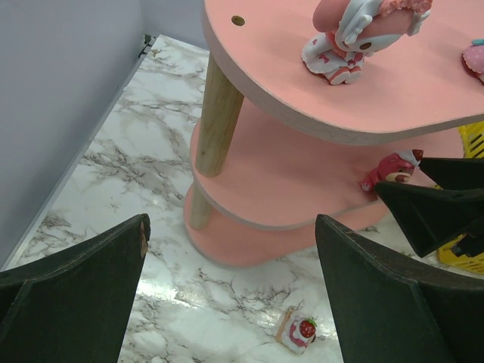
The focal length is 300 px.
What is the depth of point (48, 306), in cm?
7.4
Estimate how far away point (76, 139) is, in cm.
52.3
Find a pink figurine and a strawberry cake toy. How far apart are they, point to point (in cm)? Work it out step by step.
Pink figurine: at (397, 166), depth: about 30.7 cm
Strawberry cake toy: at (296, 333), depth: about 39.3 cm
Gap in the image plane: about 23.5 cm
Depth gap = 39.3 - 30.7 = 8.6 cm
Distance = sqrt(gap in the image plane^2 + depth gap^2) = sqrt(23.5^2 + 8.6^2) = 25.0 cm
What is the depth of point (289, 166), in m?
0.341
